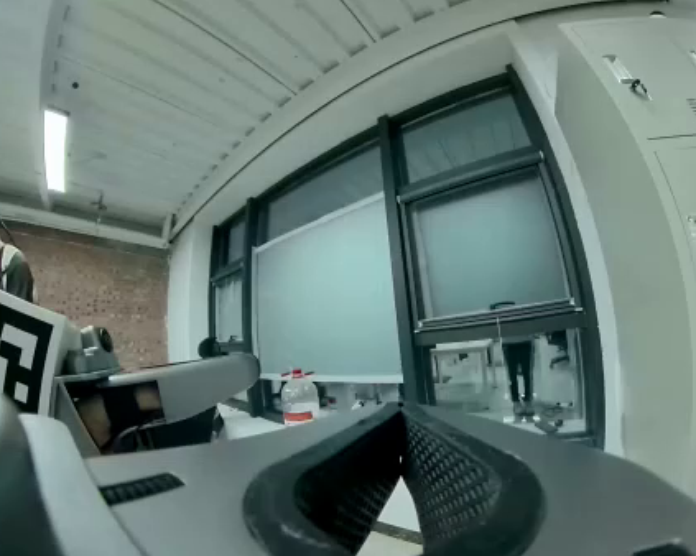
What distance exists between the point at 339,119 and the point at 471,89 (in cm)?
93.7

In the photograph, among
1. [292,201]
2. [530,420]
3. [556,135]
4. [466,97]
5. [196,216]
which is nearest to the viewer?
[556,135]

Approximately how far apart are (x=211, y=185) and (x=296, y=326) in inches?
71.59

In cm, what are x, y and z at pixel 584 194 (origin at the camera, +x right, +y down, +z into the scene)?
(84.2, -31.8, 62.5)

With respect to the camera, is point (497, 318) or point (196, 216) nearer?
point (497, 318)

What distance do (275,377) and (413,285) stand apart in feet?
4.63

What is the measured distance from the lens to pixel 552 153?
878 mm

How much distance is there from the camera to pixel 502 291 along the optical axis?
3.518 feet

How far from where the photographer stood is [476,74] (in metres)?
1.19

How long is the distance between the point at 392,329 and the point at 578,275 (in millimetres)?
1009

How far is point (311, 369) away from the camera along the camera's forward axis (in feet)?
5.85

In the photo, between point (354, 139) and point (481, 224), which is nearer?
point (481, 224)

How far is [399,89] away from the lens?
1.39m

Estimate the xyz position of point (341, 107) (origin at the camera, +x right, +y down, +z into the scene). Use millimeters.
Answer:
(-87, -1178, 1558)

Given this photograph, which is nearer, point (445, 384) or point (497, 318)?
point (497, 318)

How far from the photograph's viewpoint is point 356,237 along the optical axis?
5.511 ft

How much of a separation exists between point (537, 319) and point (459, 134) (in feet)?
4.11

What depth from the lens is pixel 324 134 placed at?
5.909 ft

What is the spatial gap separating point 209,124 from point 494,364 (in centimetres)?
279.3

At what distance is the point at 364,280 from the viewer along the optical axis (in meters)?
1.59

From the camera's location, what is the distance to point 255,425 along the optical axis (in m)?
1.86

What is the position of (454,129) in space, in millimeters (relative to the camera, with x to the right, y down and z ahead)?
(672, -1007, 1406)

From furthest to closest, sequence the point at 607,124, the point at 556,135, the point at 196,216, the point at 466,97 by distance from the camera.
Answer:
1. the point at 196,216
2. the point at 466,97
3. the point at 556,135
4. the point at 607,124
